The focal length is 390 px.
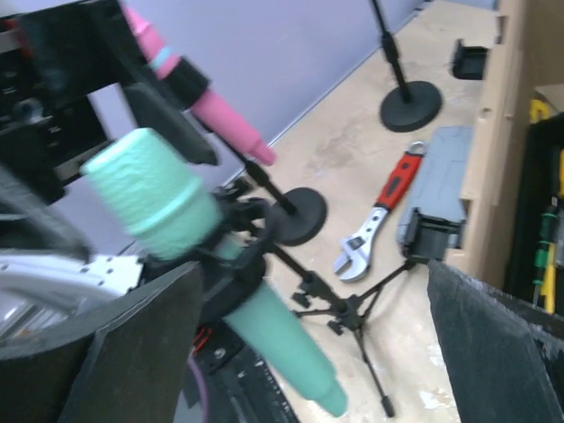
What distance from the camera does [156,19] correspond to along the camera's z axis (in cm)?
67.1

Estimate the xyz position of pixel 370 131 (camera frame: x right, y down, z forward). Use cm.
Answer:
(15.8, -14.2, 68.8)

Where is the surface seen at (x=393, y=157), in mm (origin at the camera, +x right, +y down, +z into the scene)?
(184, -88, 631)

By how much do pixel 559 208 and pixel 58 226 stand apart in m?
0.488

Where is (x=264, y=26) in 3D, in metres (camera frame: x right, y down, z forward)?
(-0.031, -0.351, 0.751)

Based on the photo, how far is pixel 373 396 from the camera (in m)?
0.454

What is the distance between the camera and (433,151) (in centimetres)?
53.6

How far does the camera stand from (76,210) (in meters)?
0.783

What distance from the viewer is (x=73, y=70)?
0.834ft

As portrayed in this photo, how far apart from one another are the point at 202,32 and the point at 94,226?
43.2 cm

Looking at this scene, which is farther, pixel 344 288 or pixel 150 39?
pixel 344 288

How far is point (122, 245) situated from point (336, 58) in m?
0.614

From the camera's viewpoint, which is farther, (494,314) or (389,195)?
(389,195)

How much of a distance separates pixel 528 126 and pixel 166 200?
0.487 m

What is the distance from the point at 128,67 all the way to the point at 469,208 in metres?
0.292

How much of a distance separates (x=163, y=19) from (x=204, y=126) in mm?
330

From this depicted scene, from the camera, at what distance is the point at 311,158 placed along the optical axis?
73.0cm

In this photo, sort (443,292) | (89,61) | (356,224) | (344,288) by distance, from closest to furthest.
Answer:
(443,292)
(89,61)
(344,288)
(356,224)

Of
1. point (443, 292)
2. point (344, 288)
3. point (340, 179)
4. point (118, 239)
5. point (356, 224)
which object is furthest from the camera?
point (118, 239)

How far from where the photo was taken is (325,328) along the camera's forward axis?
534 mm

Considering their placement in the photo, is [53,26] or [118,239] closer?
[53,26]

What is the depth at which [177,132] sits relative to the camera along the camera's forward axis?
25.8 cm

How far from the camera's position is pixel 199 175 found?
2.760 ft
